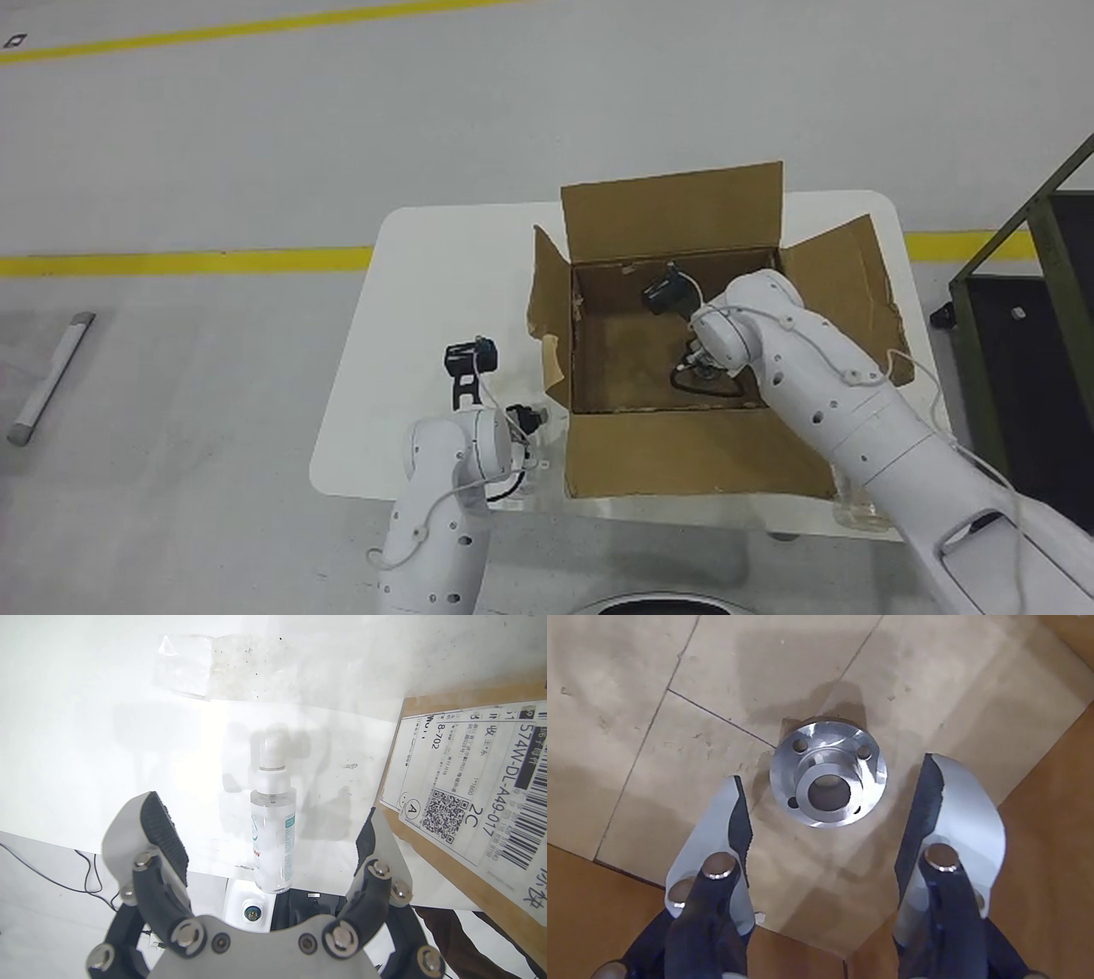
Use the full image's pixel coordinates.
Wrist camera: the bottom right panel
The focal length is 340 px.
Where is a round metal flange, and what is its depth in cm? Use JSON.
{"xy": [818, 738], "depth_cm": 14.9}
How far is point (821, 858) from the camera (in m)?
0.19
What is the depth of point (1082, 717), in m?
0.16
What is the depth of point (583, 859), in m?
0.18
